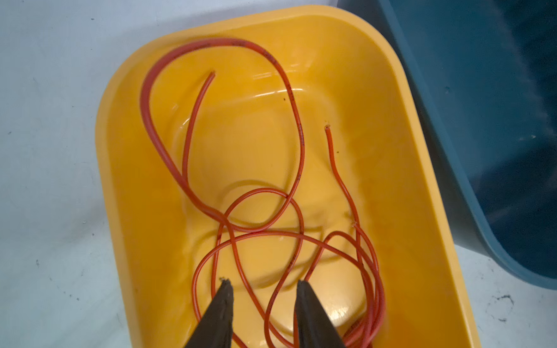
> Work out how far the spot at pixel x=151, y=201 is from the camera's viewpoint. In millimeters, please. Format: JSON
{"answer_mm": 127}
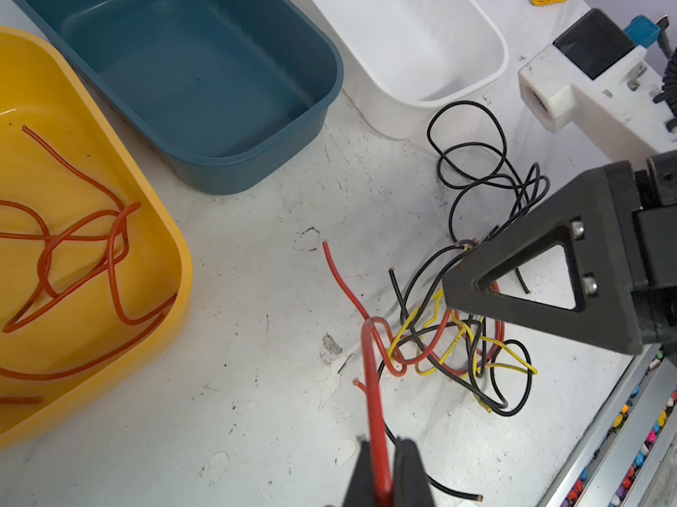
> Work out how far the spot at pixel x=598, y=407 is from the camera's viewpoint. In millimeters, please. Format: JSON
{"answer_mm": 323}
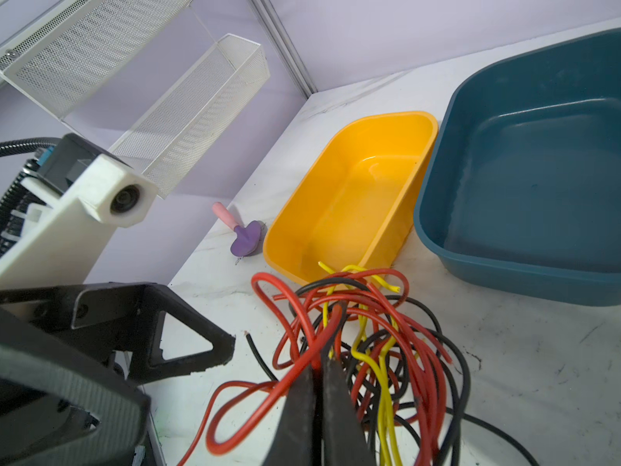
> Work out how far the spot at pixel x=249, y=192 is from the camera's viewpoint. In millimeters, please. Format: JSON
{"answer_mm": 601}
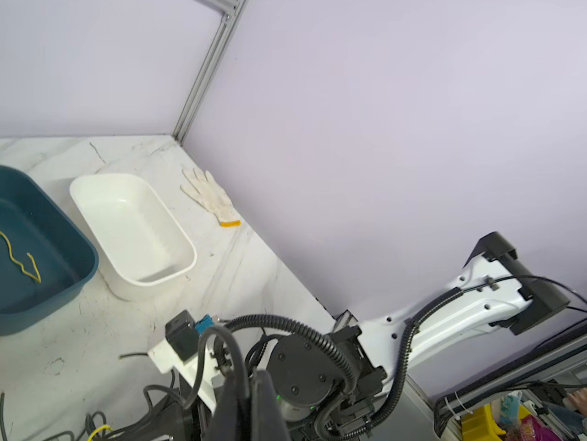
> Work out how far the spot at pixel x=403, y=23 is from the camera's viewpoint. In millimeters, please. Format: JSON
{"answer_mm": 678}
